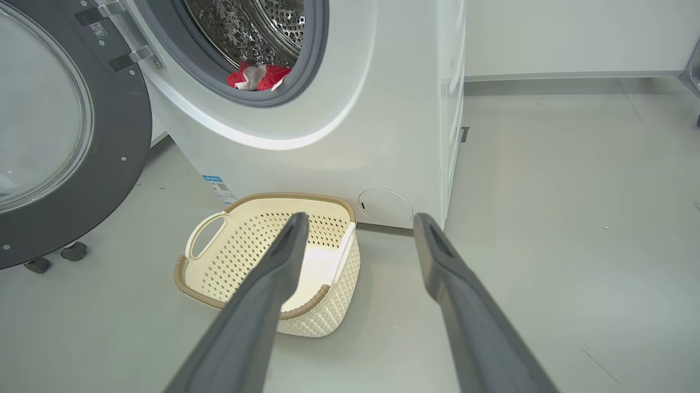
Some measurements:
From where this photo was taken, how far away is the wall at <574, 33>? Use meters. Return JSON.

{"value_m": 0.677}

Identify the one closer to the camera: the surface at <390, 295> or the single white washing machine at <383, 109>. Return JSON.

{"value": "single white washing machine at <383, 109>"}

What is the depth value of the surface at <596, 94>? Use meters. Return JSON.

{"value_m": 0.791}

